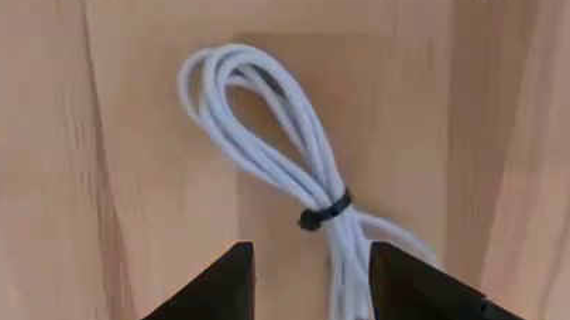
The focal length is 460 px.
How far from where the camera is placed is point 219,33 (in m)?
0.141

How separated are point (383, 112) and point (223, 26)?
57mm

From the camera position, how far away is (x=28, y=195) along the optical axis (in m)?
0.160

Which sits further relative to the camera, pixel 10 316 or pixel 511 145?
pixel 10 316

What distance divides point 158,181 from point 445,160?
9.8 centimetres

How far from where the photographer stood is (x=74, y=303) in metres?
0.175

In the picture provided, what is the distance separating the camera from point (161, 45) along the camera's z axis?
5.61 inches

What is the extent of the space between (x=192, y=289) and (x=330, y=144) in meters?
0.087

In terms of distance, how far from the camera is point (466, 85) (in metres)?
0.146

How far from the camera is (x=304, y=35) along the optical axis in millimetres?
141

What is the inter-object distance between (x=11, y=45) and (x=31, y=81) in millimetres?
12

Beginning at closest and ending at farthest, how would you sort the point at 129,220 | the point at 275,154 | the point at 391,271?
the point at 391,271
the point at 275,154
the point at 129,220

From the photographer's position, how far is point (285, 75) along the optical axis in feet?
0.445

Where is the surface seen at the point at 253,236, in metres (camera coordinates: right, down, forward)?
(-0.012, 0.028, 0.164)

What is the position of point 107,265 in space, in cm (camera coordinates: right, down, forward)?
(-6.7, 4.0, 16.9)

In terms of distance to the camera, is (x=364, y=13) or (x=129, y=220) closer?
(x=364, y=13)

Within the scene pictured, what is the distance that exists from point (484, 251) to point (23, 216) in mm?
169

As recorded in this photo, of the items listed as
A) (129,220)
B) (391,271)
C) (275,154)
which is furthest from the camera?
(129,220)

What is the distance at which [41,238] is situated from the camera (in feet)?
0.543

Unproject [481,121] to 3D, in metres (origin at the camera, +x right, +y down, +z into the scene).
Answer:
(0.064, -0.012, 0.150)

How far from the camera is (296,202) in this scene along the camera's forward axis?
160 mm

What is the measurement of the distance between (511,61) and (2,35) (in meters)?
0.159

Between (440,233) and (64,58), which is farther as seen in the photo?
(440,233)
